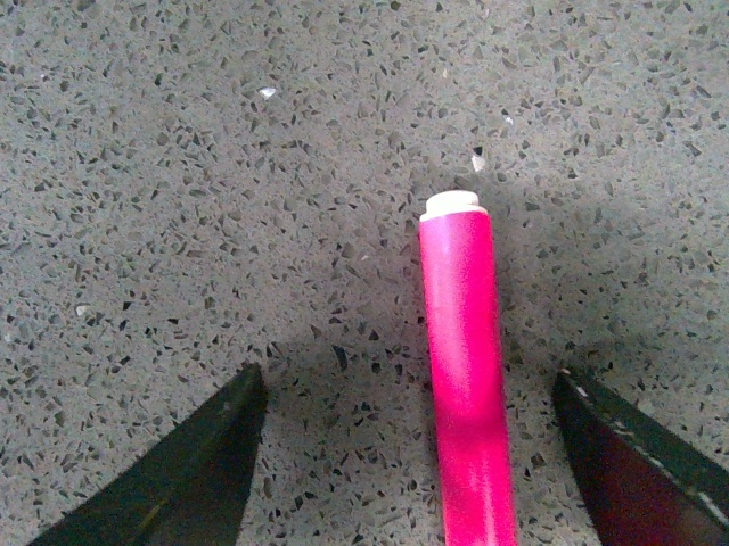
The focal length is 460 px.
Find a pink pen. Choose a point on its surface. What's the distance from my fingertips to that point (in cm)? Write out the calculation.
Where the fingertips would meet: pixel (400, 380), depth ≈ 10.0 cm
Pink pen: pixel (457, 247), depth ≈ 9.2 cm
Forward = object depth - fingertip depth = 9.2 - 10.0 = -0.8 cm
Right of the fingertips ≈ 1.1 cm
Down from the fingertips ≈ -2.9 cm
Distance = √(forward² + right² + down²) = √((-0.8)² + 1.1² + (-2.9)²) = 3.2 cm
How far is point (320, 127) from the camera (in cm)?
10.7
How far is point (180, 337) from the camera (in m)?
0.104
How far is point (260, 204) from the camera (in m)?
0.106
